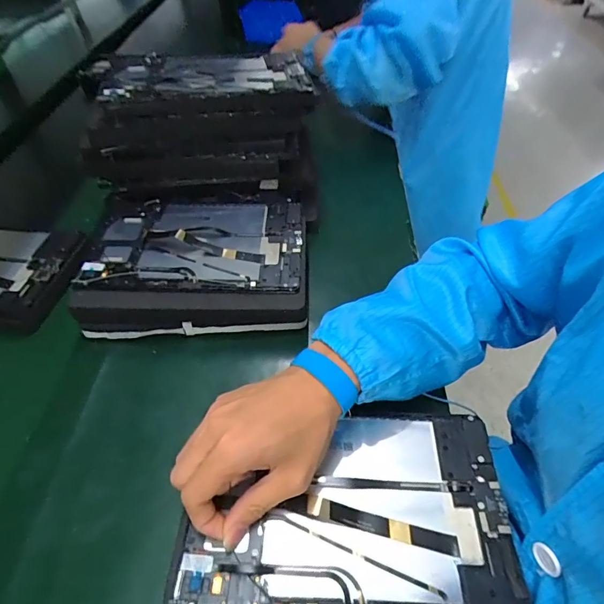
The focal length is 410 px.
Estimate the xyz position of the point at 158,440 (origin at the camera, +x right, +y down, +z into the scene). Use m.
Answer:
(-0.133, 0.128, 0.384)

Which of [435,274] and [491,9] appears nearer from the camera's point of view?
[435,274]

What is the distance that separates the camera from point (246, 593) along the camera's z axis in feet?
0.931

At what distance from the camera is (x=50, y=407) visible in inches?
15.75

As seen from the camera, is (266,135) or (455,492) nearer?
(455,492)

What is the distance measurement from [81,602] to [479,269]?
0.421 meters

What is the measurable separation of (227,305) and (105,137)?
0.793ft

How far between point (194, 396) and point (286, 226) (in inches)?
8.74

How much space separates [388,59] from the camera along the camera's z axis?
59.5cm

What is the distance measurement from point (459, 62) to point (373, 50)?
204mm

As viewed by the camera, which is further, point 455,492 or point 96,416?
point 96,416

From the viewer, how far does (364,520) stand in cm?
31.3

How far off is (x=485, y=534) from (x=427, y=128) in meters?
0.696

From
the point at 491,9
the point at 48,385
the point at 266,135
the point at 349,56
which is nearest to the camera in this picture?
the point at 48,385

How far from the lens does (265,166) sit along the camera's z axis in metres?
0.516

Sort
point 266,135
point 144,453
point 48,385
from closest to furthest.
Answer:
point 144,453, point 48,385, point 266,135

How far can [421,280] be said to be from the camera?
0.389m

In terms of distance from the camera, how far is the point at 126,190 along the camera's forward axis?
0.522 meters

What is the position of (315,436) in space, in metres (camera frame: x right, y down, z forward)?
(0.010, 0.099, 0.305)

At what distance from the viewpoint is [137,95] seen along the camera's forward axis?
0.471 metres

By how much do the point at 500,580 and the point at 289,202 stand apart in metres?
0.430

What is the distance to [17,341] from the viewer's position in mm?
447

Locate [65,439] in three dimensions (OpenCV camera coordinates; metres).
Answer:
(-0.218, 0.127, 0.382)
